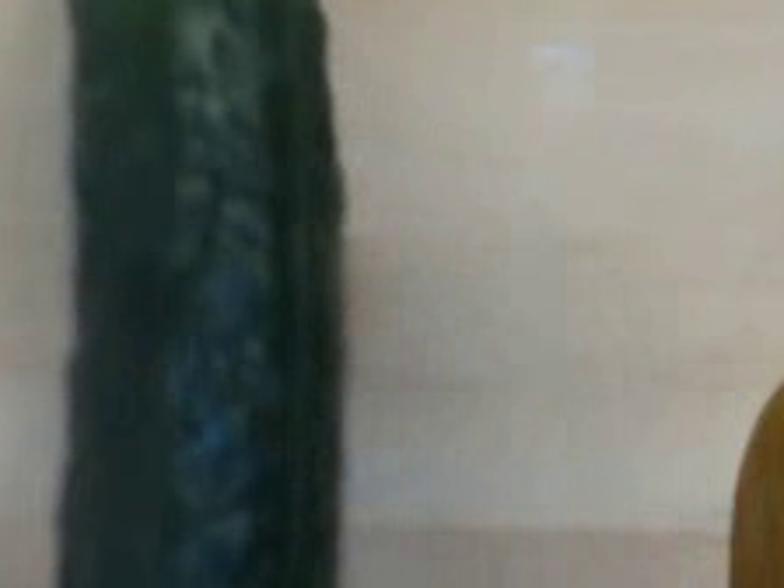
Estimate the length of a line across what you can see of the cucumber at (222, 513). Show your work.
Physical size ≈ 3.7 cm
Opposite edges: (61, 506), (337, 518)
Apparent size = √((337 − 61)² + (518 − 506)²) = 276 px
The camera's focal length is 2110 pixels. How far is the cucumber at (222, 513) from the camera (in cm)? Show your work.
Depth = focal length × physical size / apparent size = 2110 × 3.7 / 276 = 28.3 cm
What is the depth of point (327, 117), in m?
0.32
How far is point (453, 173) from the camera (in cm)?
34.1
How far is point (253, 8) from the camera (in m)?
0.31
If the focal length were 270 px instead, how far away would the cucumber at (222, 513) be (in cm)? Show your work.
Depth = focal length × physical size / apparent size = 270 × 3.7 / 276 = 3.6 cm
